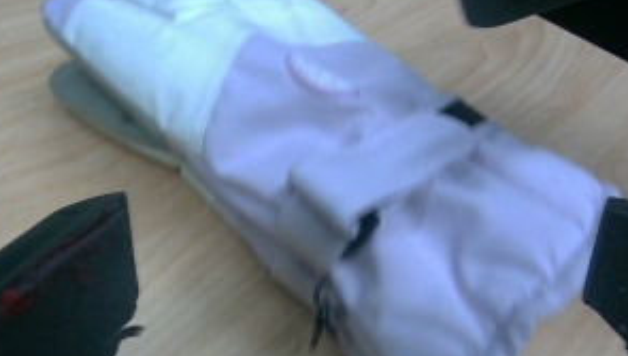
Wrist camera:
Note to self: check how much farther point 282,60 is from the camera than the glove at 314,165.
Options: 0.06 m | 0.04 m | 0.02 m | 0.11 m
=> 0.04 m
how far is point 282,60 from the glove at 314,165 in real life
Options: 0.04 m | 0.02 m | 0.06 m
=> 0.06 m
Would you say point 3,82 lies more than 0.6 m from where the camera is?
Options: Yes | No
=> No
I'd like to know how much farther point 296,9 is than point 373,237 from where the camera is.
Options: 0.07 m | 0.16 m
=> 0.07 m
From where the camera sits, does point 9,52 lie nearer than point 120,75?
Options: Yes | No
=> No
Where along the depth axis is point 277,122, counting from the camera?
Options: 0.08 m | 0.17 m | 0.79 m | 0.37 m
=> 0.17 m
